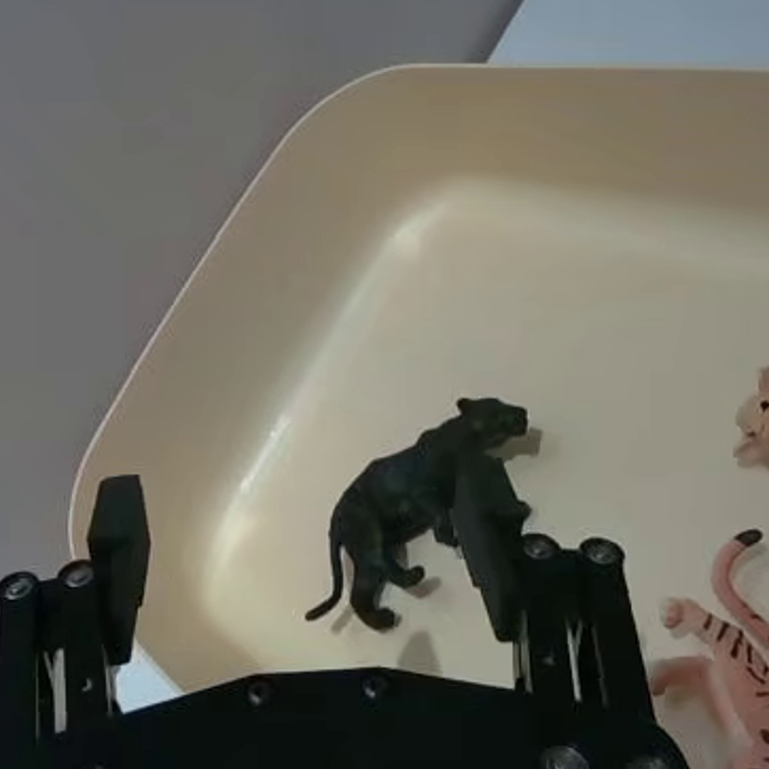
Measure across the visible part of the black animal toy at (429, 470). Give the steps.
Physical size ≈ 8.9 cm
Endpoints: (350, 600), (472, 400)
Size in the image = √((472 − 350)² + (600 − 400)²) = 234 px
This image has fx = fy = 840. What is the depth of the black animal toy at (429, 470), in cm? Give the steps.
Distance from the camera = focal length × physical size / size in the image = 840 × 8.9 / 234 = 31.9 cm
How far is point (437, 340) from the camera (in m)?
0.36
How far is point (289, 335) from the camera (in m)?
0.38
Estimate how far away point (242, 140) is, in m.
0.35
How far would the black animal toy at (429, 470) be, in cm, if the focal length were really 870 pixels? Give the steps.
Distance from the camera = focal length × physical size / size in the image = 870 × 8.9 / 234 = 33.1 cm
